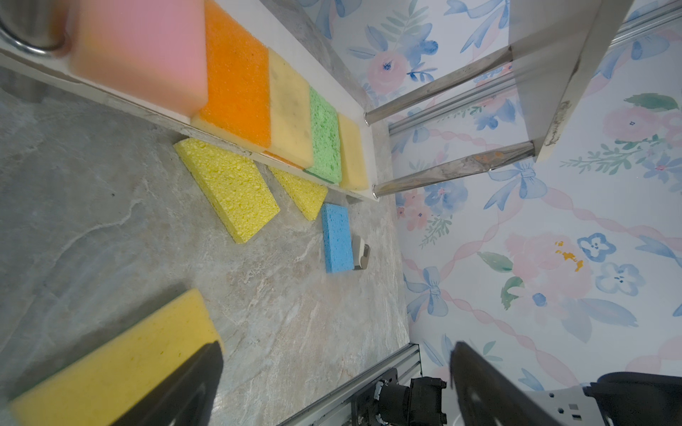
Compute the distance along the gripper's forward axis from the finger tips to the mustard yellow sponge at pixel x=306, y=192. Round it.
About 0.31 m along the axis.
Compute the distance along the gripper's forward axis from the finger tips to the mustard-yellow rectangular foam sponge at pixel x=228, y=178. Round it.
About 0.21 m along the axis.
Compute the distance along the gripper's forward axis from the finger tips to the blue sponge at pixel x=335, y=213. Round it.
About 0.35 m along the axis.
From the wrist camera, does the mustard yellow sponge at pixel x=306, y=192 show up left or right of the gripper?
Looks like left.
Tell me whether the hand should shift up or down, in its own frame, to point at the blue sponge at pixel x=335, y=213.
It's down in the gripper's frame.
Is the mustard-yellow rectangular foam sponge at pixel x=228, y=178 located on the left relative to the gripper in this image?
yes
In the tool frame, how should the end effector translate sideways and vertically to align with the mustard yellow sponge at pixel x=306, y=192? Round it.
Move 0.05 m left and 0.06 m down.
